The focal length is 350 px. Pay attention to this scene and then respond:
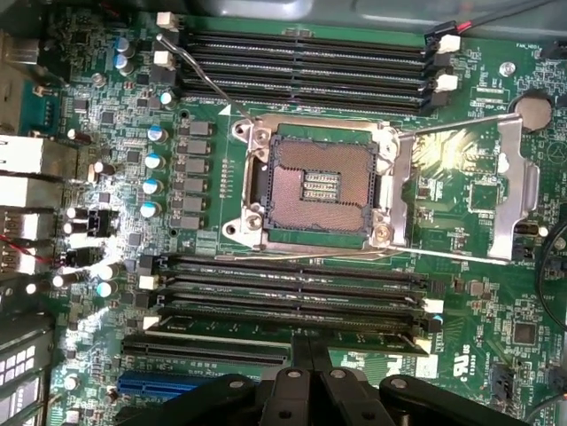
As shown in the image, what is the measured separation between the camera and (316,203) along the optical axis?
7.58 inches

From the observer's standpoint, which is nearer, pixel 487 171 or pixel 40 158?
pixel 40 158

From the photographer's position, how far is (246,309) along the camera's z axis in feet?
0.638

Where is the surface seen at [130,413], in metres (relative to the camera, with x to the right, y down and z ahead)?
(-0.084, 0.108, 0.190)

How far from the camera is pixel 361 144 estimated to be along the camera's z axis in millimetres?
193

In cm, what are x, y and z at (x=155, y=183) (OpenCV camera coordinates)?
(-6.8, -1.8, 18.7)

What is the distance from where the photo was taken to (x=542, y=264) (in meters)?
0.190

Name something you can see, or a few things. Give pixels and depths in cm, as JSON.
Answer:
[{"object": "ram", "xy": [372, 337], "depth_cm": 18.0}, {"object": "empty CPU socket", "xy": [314, 185], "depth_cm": 19.4}]

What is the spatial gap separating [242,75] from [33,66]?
0.105m

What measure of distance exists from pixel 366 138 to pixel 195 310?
13.6 centimetres

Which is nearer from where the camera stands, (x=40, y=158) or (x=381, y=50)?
(x=40, y=158)

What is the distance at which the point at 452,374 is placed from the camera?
0.193 meters

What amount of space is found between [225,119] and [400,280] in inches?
5.18

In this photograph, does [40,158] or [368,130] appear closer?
[40,158]

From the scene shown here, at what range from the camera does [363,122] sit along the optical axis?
195 millimetres

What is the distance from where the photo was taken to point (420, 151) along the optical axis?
0.194 metres

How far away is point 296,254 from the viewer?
0.194 meters

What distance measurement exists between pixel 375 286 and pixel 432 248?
3.9 centimetres
